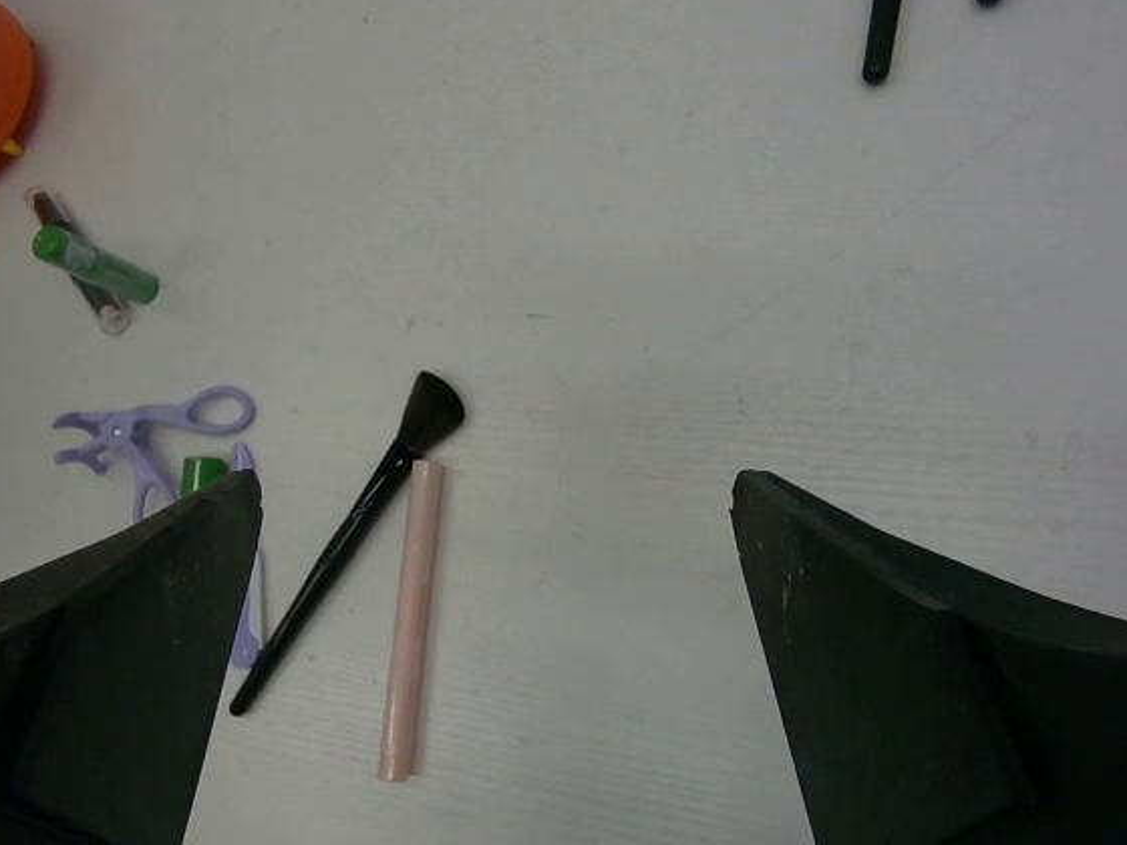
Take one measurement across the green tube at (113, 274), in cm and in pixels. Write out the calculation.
Actual span ≈ 6.8 cm
Endpoints: (35, 235), (156, 296)
Apparent span = √((156 − 35)² + (296 − 235)²) = 136 px
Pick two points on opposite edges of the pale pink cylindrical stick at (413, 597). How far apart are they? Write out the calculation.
Actual span ≈ 12.6 cm
Endpoints: (394, 778), (429, 462)
Apparent span = √((429 − 394)² + (778 − 462)²) = 318 px
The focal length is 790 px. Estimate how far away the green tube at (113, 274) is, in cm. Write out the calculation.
Depth = focal length × actual span ÷ apparent span = 790 × 6.8 ÷ 136 = 39.5 cm
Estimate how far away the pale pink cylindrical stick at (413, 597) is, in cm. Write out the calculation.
Depth = focal length × actual span ÷ apparent span = 790 × 12.6 ÷ 318 = 31.3 cm
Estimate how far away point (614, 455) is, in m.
0.326
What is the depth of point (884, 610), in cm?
9.1
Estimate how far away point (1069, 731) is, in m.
0.061
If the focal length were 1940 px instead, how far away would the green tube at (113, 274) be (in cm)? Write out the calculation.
Depth = focal length × actual span ÷ apparent span = 1940 × 6.8 ÷ 136 = 97.0 cm
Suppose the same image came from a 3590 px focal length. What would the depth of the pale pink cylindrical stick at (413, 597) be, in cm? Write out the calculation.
Depth = focal length × actual span ÷ apparent span = 3590 × 12.6 ÷ 318 = 142.2 cm
